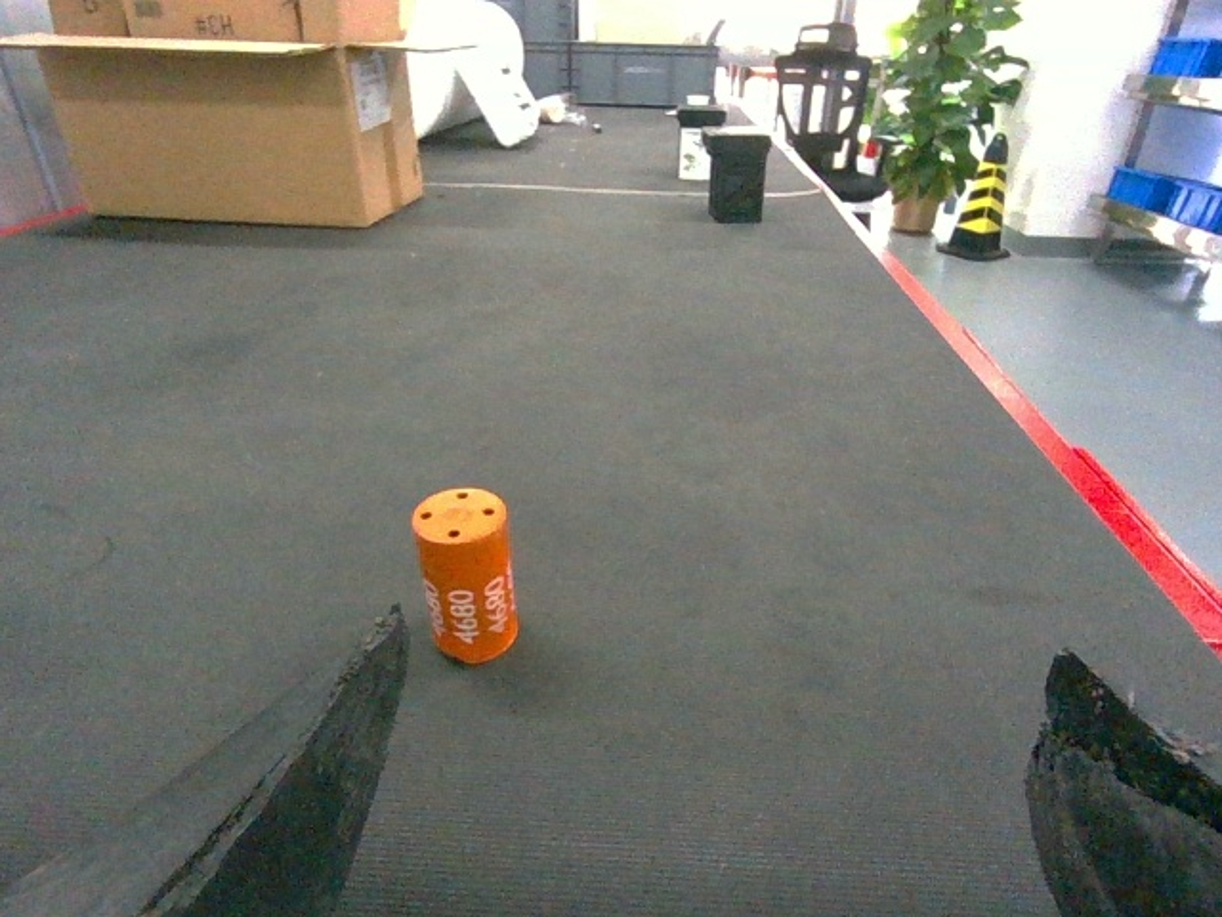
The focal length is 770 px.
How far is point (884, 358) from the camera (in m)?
0.77
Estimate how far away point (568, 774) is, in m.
0.34
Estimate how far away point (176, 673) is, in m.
0.38
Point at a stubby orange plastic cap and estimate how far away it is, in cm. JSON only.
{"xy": [466, 572], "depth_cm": 35.9}
